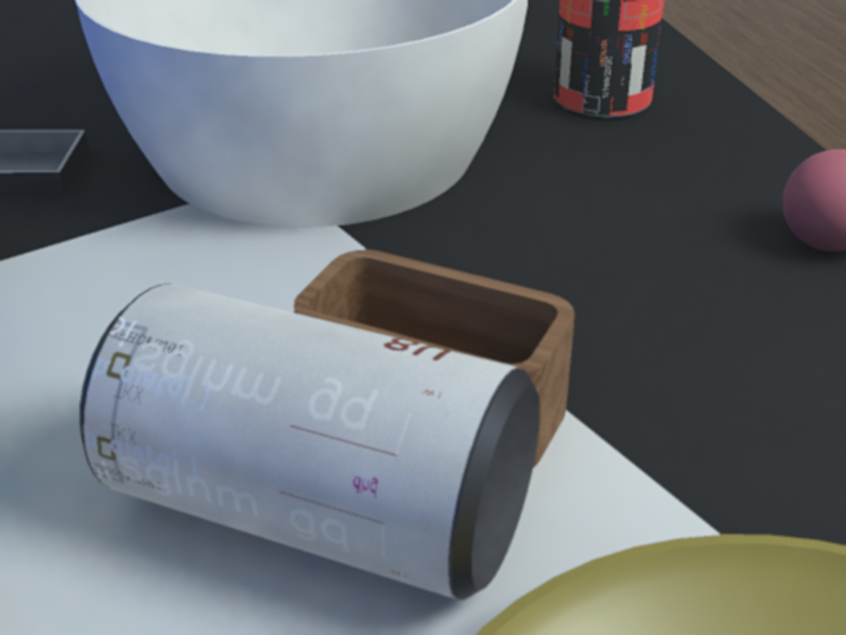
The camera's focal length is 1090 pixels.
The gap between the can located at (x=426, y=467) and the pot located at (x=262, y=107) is 107 mm.
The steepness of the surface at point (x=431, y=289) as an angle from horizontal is 90°.
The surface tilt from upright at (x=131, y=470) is 2°.
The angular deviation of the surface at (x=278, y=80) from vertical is 3°.
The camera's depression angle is 35°.
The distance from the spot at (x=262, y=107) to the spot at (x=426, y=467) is 205 mm.
